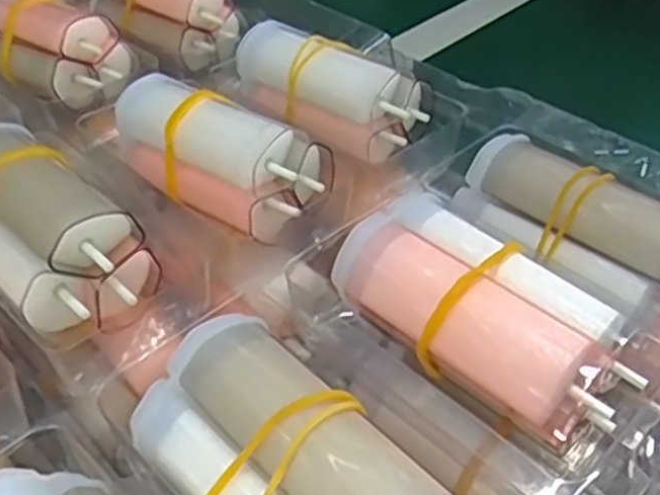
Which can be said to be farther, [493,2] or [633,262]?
[493,2]

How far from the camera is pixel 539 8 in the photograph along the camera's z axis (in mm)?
707

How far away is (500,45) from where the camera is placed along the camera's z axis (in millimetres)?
776

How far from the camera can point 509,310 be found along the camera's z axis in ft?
0.519

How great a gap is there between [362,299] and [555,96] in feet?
2.174

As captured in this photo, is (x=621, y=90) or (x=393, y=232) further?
(x=621, y=90)

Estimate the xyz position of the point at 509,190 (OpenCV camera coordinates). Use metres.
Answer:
(0.049, -0.016, 0.201)

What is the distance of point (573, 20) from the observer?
683 mm

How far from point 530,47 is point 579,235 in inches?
24.03

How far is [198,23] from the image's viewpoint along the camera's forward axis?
11.39 inches

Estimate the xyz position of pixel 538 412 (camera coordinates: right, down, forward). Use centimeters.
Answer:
(4.3, 3.4, 15.2)

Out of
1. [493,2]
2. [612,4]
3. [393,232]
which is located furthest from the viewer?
[493,2]

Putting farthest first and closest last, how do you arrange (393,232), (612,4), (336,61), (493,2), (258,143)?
(493,2)
(612,4)
(336,61)
(258,143)
(393,232)

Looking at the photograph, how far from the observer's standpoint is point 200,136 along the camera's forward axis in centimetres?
21.2

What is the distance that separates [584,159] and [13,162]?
0.160m

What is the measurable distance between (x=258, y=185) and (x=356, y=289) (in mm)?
45

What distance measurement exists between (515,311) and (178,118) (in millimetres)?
115

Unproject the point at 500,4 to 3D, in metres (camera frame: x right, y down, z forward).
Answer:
(0.172, -0.245, 0.739)

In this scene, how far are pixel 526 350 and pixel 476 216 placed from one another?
6.2 cm

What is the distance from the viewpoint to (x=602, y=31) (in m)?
0.670

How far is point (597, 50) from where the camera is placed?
2.266ft

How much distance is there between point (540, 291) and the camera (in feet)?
0.533

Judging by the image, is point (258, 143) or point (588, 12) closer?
point (258, 143)
